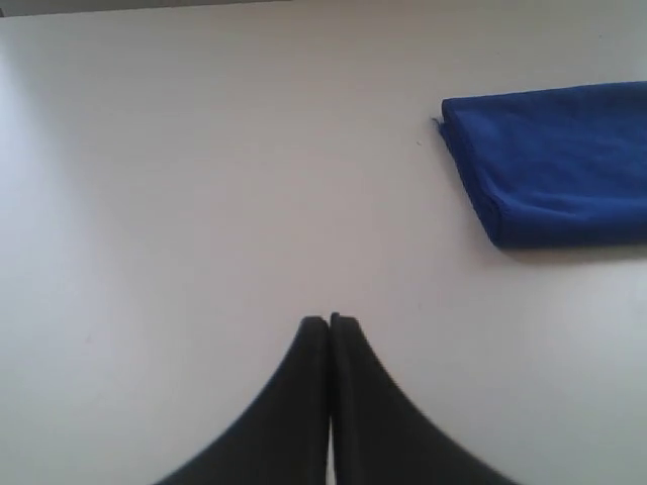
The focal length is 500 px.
**Question:** Camera distance of the spot at pixel (543, 359) (inches)? Return JSON.
**Answer:** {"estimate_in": 9.8}

**Question:** Compute the norm of the vector from the spot at pixel (281, 136) to the spot at pixel (582, 307). Answer in inches. Return JSON.
**Answer:** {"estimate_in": 9.6}

**Question:** Give an estimate of the distance between the spot at pixel (507, 126) and the spot at pixel (543, 359). Answer in inches. Return JSON.
**Answer:** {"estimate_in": 6.9}

**Question:** Say the depth of the spot at pixel (507, 126). Answer in inches. Return JSON.
**Answer:** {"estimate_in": 14.1}

**Question:** Determine whether the spot at pixel (304, 265) is located at a distance greater than 5.8 inches from the camera. Return JSON.
**Answer:** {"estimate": true}

**Question:** Next, the distance between the spot at pixel (365, 315) and the spot at pixel (300, 302). Answer in inches. Return JSON.
**Answer:** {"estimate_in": 1.4}

**Question:** the spot at pixel (281, 136) or the spot at pixel (365, 315) nearer to camera
Return JSON.
**Answer:** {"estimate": "spot at pixel (365, 315)"}

